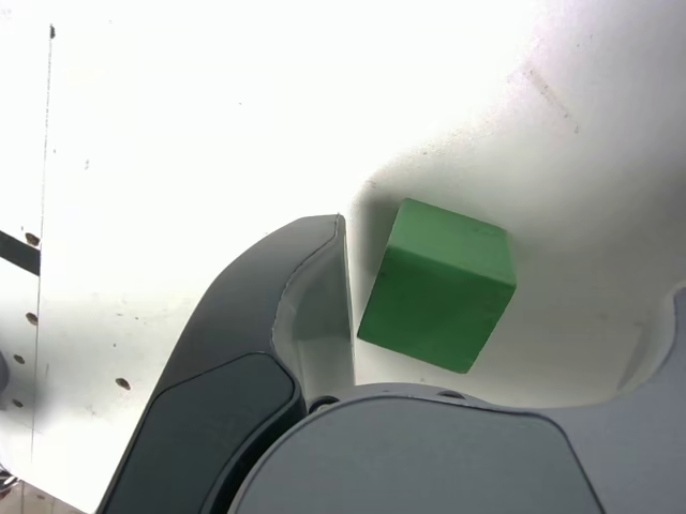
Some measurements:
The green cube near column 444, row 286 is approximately 0.039 m in width.
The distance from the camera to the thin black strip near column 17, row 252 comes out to 0.229 m.
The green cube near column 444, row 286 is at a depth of 0.127 m.
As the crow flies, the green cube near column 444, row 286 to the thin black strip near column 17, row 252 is 0.233 m.
